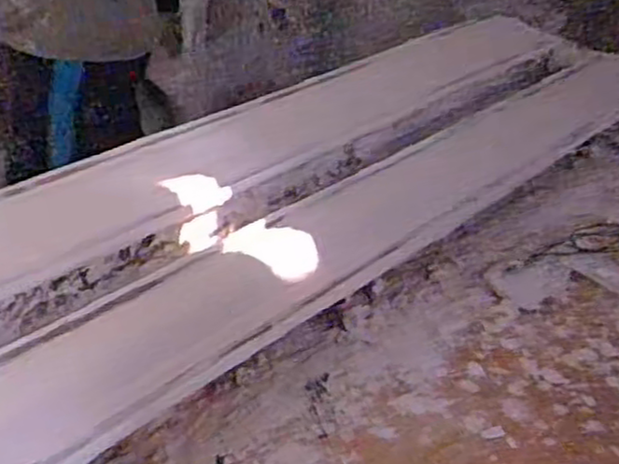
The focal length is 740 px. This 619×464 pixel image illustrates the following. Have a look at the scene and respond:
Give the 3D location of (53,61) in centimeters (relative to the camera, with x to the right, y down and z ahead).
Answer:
(-45.1, -29.9, 133.0)

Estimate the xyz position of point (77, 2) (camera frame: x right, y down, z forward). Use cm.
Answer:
(-38.9, -38.3, 127.4)

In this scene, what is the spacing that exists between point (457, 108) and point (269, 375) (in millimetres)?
607

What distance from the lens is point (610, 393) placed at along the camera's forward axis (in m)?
0.677

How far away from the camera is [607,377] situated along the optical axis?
2.269 ft

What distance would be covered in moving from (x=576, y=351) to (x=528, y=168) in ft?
1.133

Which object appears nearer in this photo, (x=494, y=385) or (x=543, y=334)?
(x=494, y=385)

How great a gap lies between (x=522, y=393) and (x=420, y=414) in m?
0.103

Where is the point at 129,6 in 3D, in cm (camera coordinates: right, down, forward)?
(-30.7, -38.3, 129.5)

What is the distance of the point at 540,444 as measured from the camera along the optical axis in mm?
610

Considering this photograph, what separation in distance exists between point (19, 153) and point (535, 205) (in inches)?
37.76

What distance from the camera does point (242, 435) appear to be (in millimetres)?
589

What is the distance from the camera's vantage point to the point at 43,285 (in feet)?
2.177

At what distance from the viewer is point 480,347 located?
27.76 inches

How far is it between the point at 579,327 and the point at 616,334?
0.035 m

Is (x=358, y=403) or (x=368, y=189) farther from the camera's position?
(x=368, y=189)

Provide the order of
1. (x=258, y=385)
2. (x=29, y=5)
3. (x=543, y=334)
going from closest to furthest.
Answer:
(x=258, y=385) < (x=543, y=334) < (x=29, y=5)

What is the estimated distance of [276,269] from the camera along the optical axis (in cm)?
69.3

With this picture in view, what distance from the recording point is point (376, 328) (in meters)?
0.705

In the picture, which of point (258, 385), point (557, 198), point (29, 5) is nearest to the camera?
point (258, 385)

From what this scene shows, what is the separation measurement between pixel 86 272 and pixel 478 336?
0.381m

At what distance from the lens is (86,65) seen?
4.436ft

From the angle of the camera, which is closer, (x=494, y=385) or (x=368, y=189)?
(x=494, y=385)
